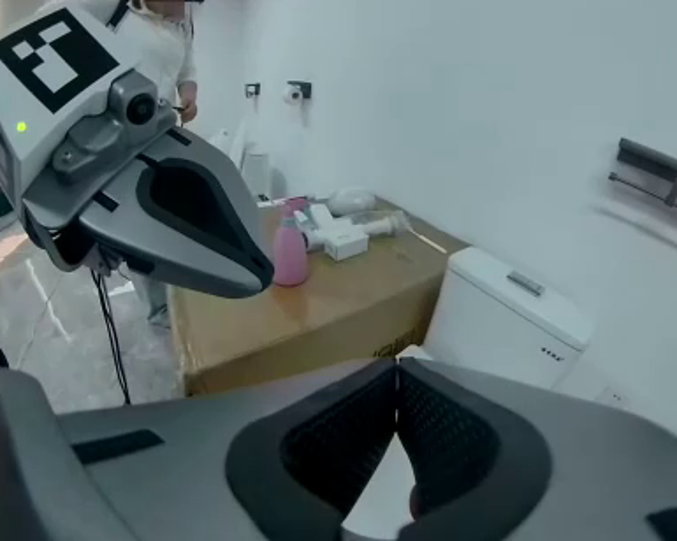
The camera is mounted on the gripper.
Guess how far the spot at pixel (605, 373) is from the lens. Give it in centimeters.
50.9 cm
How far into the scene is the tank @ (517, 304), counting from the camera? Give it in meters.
0.469 m
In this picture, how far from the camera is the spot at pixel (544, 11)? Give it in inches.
14.0 in
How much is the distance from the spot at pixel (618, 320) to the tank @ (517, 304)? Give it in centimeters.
35.1 cm
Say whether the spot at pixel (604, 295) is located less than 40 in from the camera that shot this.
Yes
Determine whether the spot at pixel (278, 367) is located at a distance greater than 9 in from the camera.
Yes
